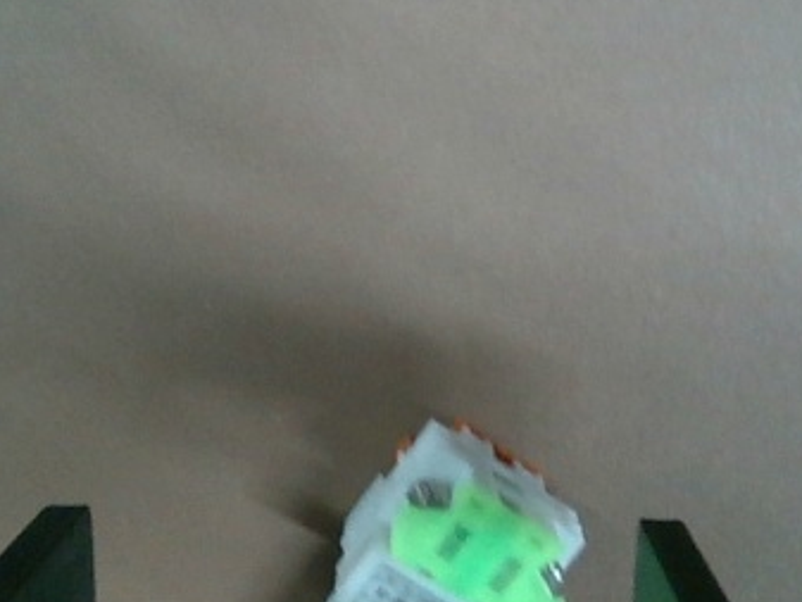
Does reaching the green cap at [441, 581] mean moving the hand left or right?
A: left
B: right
B
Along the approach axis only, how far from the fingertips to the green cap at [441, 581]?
0.005 metres
